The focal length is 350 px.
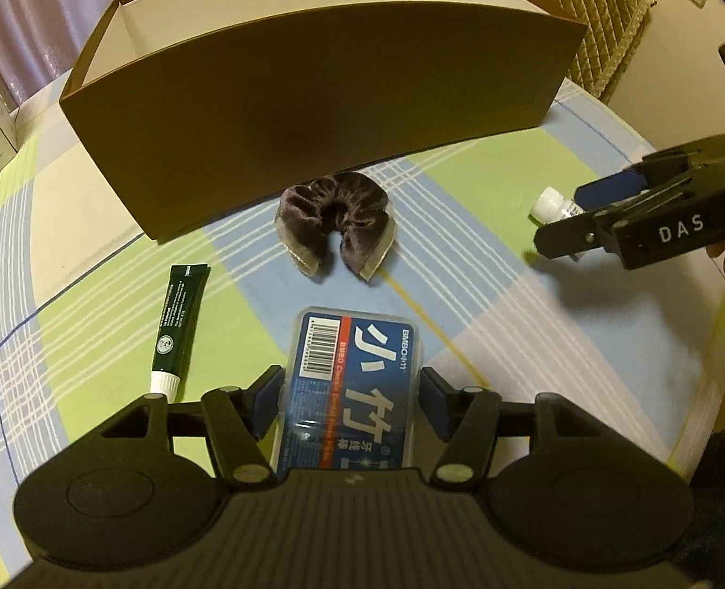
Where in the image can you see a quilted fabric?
[607, 44]

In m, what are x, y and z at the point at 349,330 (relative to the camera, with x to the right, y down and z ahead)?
(-0.005, 0.015, 0.140)

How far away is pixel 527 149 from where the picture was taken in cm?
25.1

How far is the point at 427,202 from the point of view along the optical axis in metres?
0.218

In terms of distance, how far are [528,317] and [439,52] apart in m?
0.161

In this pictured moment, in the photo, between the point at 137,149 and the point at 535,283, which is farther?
the point at 535,283

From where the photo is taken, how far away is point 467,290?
0.630 ft

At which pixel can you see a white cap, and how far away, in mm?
(164, 384), 148 mm

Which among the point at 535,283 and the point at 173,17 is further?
the point at 173,17

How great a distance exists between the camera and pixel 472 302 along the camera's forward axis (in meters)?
0.189

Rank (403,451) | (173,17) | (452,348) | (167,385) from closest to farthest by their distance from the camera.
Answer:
(403,451), (167,385), (452,348), (173,17)

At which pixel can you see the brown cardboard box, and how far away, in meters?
(313,109), 0.166 meters

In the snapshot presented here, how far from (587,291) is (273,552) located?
22.8 centimetres

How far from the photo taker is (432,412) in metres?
0.119

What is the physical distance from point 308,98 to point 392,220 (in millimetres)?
78

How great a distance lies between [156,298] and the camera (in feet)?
0.593

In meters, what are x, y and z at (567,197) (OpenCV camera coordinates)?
(0.161, -0.075, 0.231)

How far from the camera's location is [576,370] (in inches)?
6.78

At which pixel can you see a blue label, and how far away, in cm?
[355,389], 13.2 cm

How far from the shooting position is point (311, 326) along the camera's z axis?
0.459 feet

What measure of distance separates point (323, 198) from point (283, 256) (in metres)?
0.043

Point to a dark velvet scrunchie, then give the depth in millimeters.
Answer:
(336, 223), 176 millimeters
